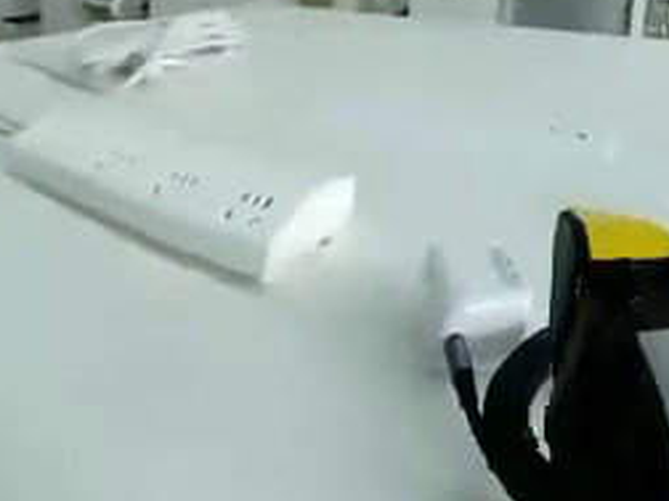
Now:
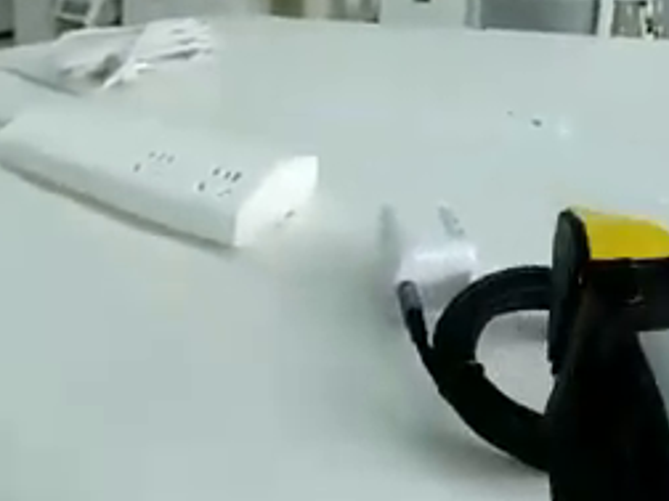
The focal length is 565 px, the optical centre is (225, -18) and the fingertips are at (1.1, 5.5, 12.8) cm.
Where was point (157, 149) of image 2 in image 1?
[180, 170]
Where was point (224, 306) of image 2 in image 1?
[247, 341]
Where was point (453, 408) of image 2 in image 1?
[499, 482]
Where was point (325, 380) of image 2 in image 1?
[358, 440]
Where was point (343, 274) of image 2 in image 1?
[380, 313]
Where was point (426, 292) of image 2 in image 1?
[476, 348]
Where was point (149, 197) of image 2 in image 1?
[172, 223]
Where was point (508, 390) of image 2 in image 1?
[548, 450]
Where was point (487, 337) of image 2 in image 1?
[538, 397]
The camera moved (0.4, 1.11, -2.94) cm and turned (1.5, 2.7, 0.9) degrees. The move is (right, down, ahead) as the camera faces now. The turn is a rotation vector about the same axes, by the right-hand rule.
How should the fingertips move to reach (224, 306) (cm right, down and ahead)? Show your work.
In image 1: (247, 341)
Lens distortion: too large to triangulate
Depth ≈ 22.7 cm
Right of the camera ≈ 0.0 cm
Down from the camera ≈ 14.8 cm
Offset = (right, down, depth) − fingertips = (0.0, 14.8, 22.7) − (1.1, 5.5, 12.8) = (-1.1, 9.3, 9.9) cm
Is that point where the fingertips would close? no
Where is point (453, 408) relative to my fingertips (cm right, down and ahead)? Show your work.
In image 1: (499, 482)
Lens distortion: too large to triangulate
Depth ≈ 14.7 cm
Right of the camera ≈ 8.2 cm
Down from the camera ≈ 15.3 cm
Offset = (right, down, depth) − fingertips = (8.2, 15.3, 14.7) − (1.1, 5.5, 12.8) = (7.1, 9.8, 1.9) cm
Is that point where the fingertips would close? no
